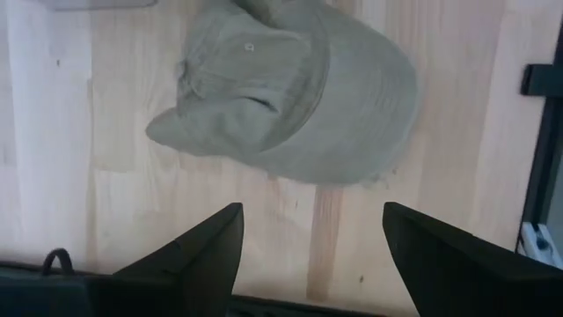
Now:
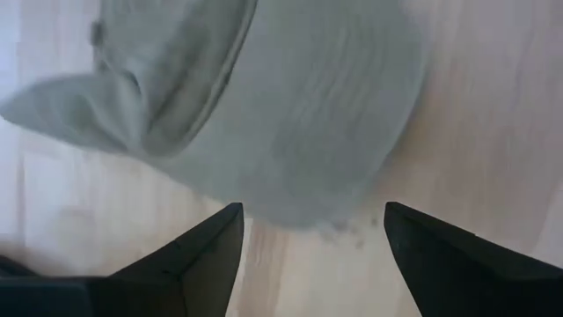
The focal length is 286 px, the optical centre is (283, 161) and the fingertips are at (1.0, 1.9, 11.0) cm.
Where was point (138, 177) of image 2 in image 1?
[219, 174]
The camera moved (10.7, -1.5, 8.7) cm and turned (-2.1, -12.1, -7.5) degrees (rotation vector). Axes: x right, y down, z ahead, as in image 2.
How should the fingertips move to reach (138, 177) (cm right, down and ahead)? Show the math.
Same point in image 1: (219, 174)
Lens distortion: small
With the camera's turn undone = (219, 174) rotated by (2.1, 12.1, 7.5) degrees = (280, 159)
Disparity in x = 280 − 138 = 142 px
Pixels from centre = 280 − 283 = -3 px
Depth = (focal length × move right − pixels from centre × move ahead) ÷ disparity = (286 × 10.7 − (-3) × 8.7) ÷ 142 = (3060.2 − (-26.1)) ÷ 142 = 3086.3 ÷ 142 = 21.7 cm
Right of the camera = (x − centre x) × depth ÷ focal length = (138 − 283) × 21.7 ÷ 286 = -11.0 cm
Down from the camera = (y − centre y) × depth ÷ focal length = (177 − 161) × 21.7 ÷ 286 = 1.2 cm
From the fingertips = (right, down, depth) − fingertips = (-11.0, 1.2, 21.7) − (1.0, 1.9, 11.0) = (-12.0, -0.7, 10.7) cm
Between the fingers? no
